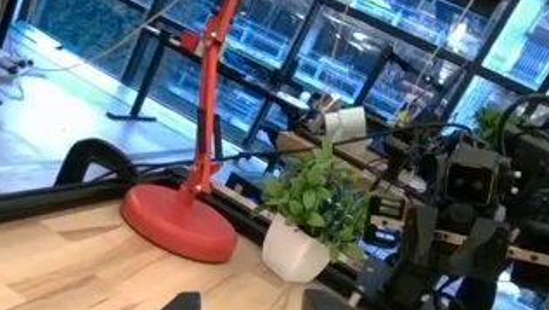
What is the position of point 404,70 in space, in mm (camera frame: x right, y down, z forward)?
(997, -649, 4649)

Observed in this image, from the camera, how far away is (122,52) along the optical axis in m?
4.907

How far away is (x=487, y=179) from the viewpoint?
578 millimetres

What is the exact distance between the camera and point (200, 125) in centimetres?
71.2

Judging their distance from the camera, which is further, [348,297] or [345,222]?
[348,297]

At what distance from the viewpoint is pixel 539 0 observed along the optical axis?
14.922ft

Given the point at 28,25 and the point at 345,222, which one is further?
the point at 28,25

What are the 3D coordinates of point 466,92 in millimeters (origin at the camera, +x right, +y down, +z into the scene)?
(1465, -465, 4618)

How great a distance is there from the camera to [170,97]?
495.2cm

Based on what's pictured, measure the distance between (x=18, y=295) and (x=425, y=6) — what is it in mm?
4563

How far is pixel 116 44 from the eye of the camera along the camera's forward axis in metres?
4.825

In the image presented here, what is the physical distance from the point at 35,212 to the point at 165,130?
179.77 inches

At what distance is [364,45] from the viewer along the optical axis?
4648 millimetres

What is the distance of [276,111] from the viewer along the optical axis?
4.843 metres

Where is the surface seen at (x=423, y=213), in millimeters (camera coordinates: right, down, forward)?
(148, 60, 582)

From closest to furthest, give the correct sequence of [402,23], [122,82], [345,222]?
[345,222], [402,23], [122,82]

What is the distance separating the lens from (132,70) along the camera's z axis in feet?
16.149

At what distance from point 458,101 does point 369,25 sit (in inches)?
35.71

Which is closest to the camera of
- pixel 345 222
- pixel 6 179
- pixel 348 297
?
pixel 345 222

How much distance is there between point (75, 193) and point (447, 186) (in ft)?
1.299

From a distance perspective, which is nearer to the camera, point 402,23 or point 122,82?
point 402,23

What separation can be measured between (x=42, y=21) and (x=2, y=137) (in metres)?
2.099

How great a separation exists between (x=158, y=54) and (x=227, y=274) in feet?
14.640
